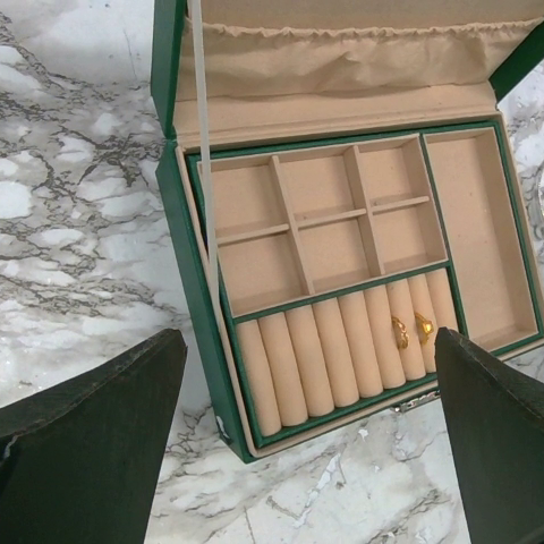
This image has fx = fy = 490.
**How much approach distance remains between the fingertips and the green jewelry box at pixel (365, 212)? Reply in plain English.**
Still 13.7cm.

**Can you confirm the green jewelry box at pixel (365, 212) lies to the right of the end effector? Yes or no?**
yes

